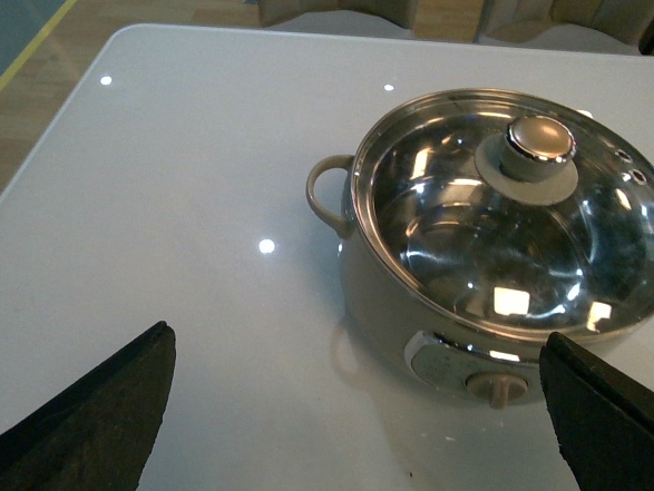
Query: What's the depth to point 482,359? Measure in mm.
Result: 276 mm.
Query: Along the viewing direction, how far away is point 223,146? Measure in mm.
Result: 573 mm.
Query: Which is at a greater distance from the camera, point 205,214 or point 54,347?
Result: Point 205,214.
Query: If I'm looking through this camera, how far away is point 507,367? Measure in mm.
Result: 276 mm.
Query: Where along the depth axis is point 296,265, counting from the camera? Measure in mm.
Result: 467 mm.
